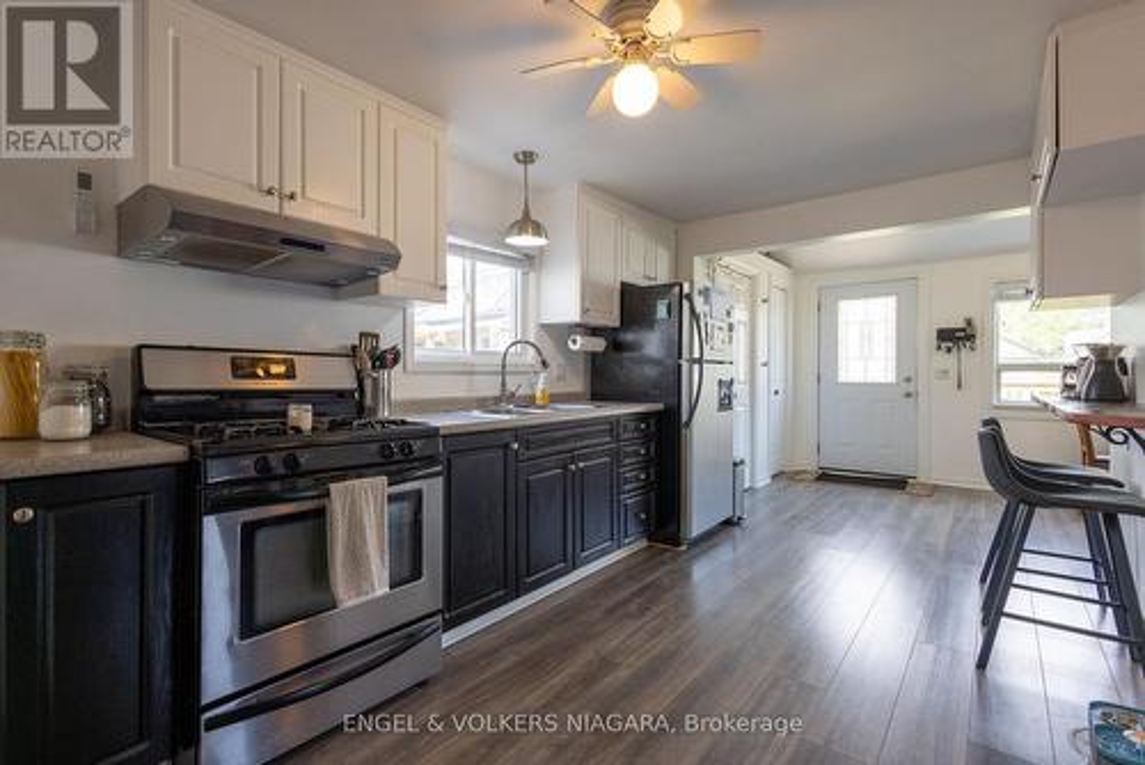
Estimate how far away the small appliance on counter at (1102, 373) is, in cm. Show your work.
Edge pixels: (1101, 343), (1101, 403)
Physical span ≈ 28.5 cm
Span in pixels = 403 − 343 = 60 px
Focal length ≈ 550 px
Distance from the camera = focal length × physical span ÷ span in pixels = 550 × 28.5 ÷ 60 = 261.2 cm
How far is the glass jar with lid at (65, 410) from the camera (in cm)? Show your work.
Edge pixels: (65, 379), (65, 440)
Physical span ≈ 18.4 cm
Span in pixels = 440 − 379 = 61 px
Distance from the camera = focal length × physical span ÷ span in pixels = 550 × 18.4 ÷ 61 = 165.9 cm
